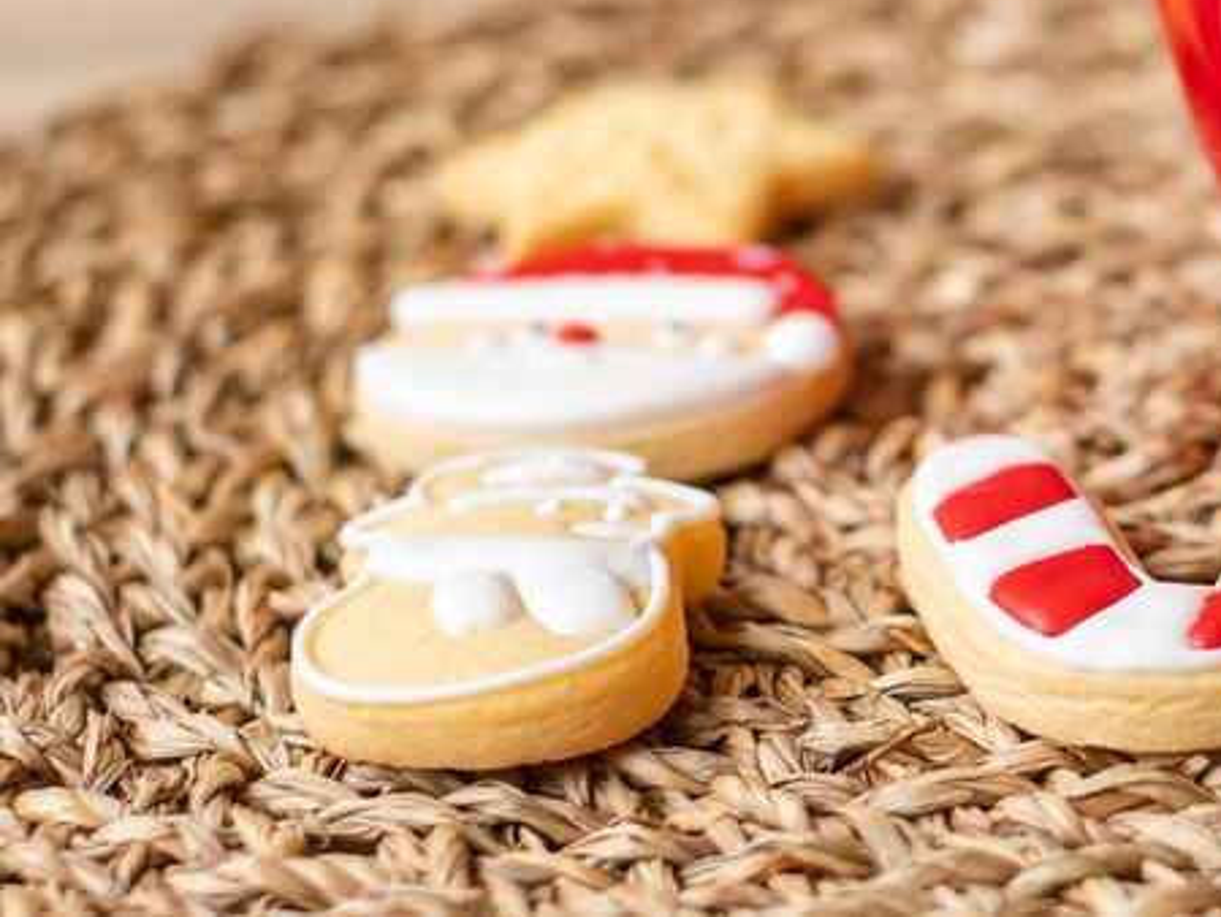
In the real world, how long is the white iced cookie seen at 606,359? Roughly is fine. ~0.07m
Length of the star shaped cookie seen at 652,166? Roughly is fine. ~0.07m
